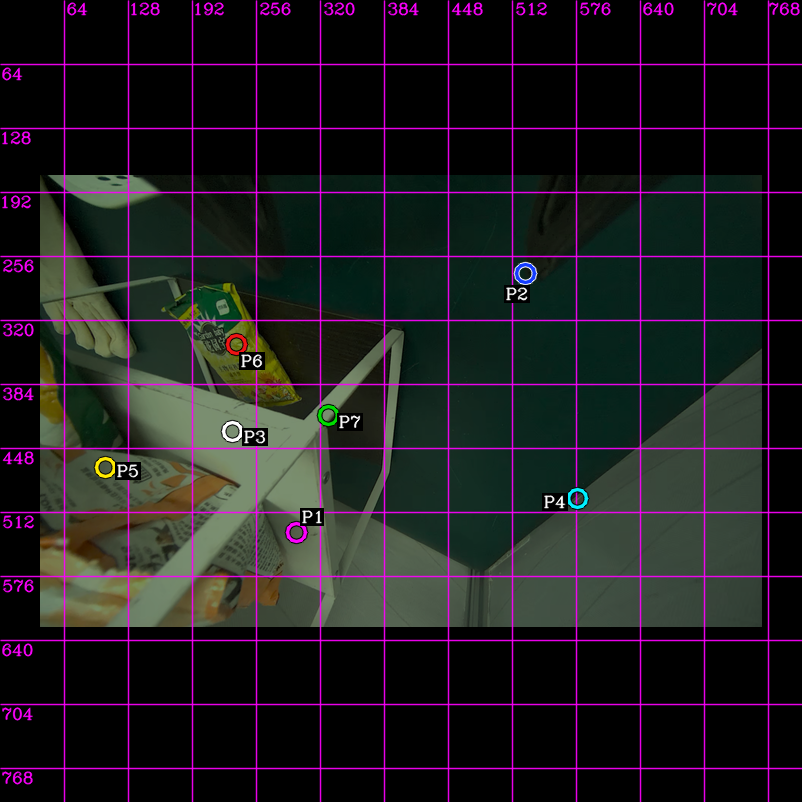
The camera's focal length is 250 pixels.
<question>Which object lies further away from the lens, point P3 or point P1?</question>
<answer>point P1</answer>
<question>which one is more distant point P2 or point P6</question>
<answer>point P6</answer>
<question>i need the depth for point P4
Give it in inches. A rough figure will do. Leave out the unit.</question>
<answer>13</answer>
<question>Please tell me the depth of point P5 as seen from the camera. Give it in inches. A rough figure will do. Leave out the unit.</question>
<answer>6</answer>
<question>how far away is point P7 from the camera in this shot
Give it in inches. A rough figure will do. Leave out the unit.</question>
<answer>6</answer>
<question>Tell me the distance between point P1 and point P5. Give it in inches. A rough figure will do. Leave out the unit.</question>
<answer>4</answer>
